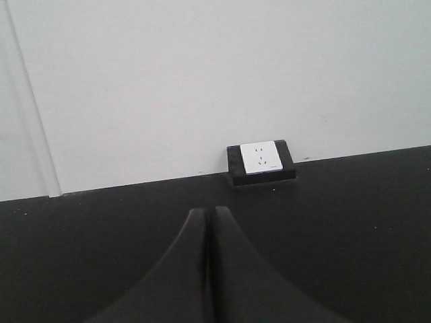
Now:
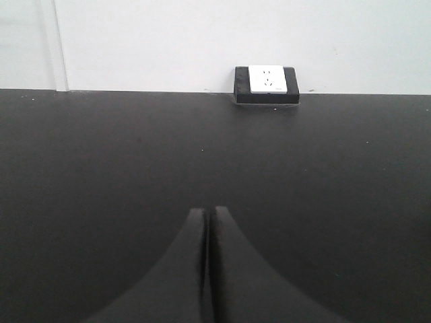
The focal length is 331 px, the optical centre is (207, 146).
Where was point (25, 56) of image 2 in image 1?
[15, 168]
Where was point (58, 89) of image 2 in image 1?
[51, 196]
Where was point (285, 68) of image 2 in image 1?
[276, 142]
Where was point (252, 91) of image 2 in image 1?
[247, 172]
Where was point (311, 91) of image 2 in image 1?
[306, 159]
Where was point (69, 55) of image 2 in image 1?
[59, 160]
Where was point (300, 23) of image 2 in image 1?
[284, 98]
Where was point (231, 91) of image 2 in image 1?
[226, 170]
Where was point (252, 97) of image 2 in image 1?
[248, 178]
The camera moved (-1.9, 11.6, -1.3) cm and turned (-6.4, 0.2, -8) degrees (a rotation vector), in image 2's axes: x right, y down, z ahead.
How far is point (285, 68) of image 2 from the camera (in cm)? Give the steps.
Match in image 1: (276, 142)
Lens distortion: small
With the camera's turn undone = (276, 142) rotated by (6.4, -0.2, 8) degrees = (278, 115)
Parallax in y = 115 − 68 = 47 px
Pixels from centre = 115 − 146 = -31 px
Depth = (focal length × move down − pixels from centre × move ahead) ÷ parallax = (331 × 11.6 − (-31) × (-1.3)) ÷ 47 = (3839.6 − 40.3) ÷ 47 = 3799.3 ÷ 47 = 80.8 cm
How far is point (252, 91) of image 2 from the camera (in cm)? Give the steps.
Match in image 1: (247, 172)
Lens distortion: small
With the camera's turn undone = (247, 172) rotated by (6.4, -0.2, 8) degrees = (244, 140)
Parallax in y = 140 − 91 = 49 px
Pixels from centre = 140 − 146 = -6 px
Depth = (focal length × move down − pixels from centre × move ahead) ÷ parallax = (331 × 11.6 − (-6) × (-1.3)) ÷ 49 = (3839.6 − 7.8) ÷ 49 = 3831.8 ÷ 49 = 78.2 cm
